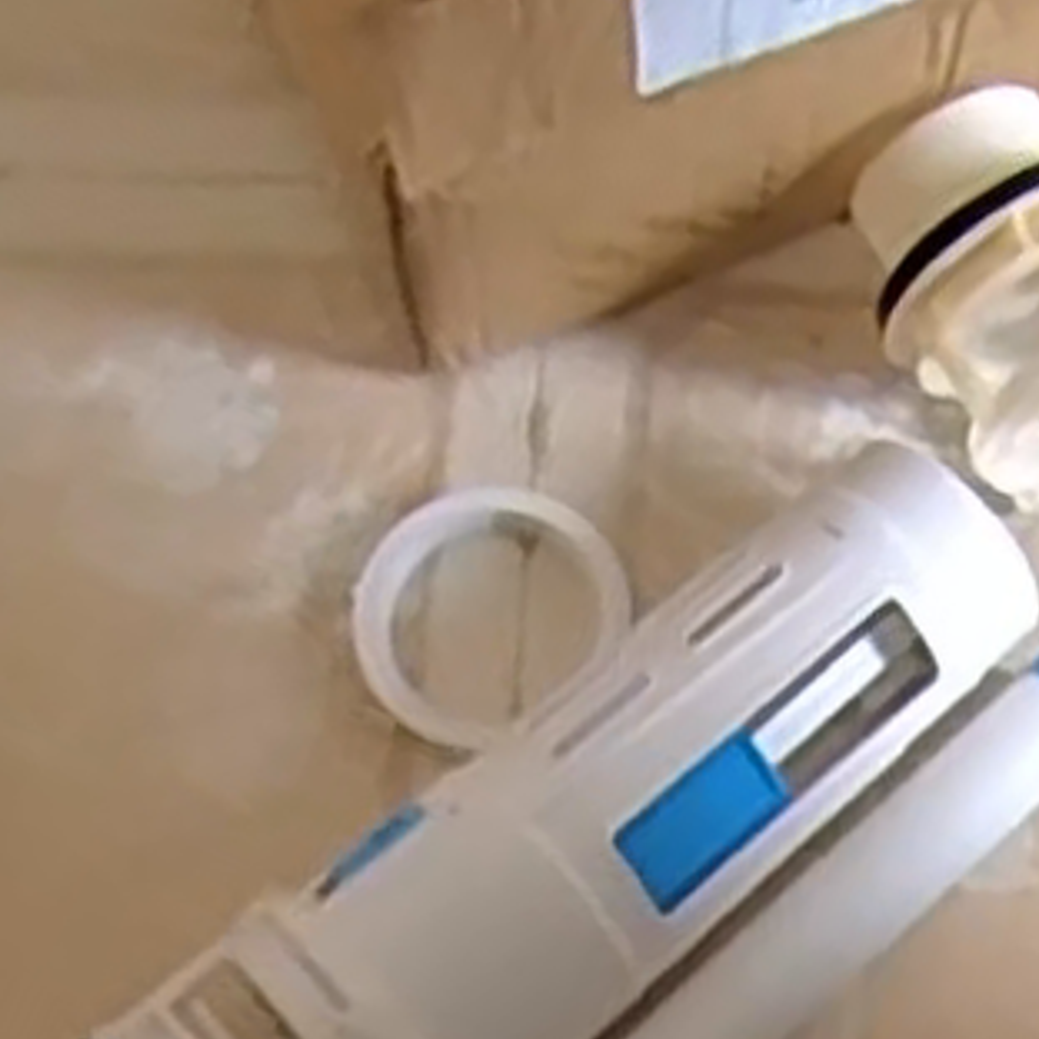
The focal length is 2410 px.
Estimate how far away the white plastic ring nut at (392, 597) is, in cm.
64.2
